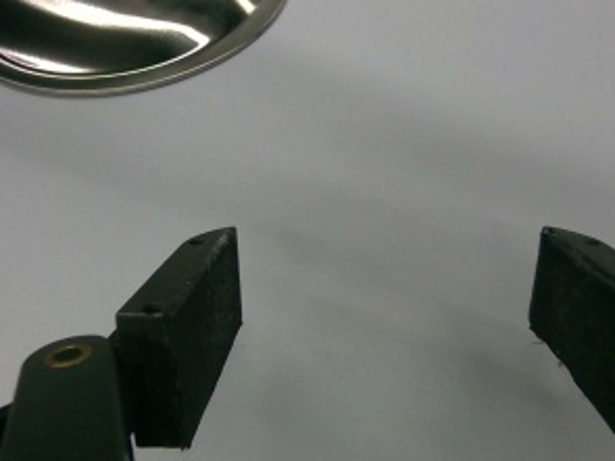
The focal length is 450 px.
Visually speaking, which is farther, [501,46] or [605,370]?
[501,46]

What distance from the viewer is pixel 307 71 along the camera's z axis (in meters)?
0.173

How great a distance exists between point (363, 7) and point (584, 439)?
177mm

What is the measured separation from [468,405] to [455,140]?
0.085 meters

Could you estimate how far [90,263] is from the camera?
136 millimetres

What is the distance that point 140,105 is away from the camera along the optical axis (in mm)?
171

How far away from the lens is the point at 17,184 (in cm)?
15.5

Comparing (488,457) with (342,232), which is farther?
(342,232)

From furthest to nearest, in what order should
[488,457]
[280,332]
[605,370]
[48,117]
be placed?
[48,117] > [280,332] > [488,457] > [605,370]

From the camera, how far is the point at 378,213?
0.137 m

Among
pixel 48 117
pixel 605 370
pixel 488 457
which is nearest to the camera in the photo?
pixel 605 370

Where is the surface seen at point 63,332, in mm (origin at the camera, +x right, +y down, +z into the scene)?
(-64, 27, 125)

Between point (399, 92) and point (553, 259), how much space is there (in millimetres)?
103

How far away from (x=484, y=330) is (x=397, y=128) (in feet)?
0.246

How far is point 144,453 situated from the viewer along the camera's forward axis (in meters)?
0.094

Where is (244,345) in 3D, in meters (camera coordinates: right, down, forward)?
(-0.016, 0.029, 0.119)

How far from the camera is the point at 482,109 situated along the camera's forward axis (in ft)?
0.513

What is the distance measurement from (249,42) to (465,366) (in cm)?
14.6

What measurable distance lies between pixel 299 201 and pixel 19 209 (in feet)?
0.286

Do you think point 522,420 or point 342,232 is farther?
point 342,232

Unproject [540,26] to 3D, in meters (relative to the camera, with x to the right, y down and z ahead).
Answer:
(0.097, -0.085, 0.179)

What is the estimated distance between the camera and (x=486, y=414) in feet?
0.341

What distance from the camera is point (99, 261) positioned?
0.136m
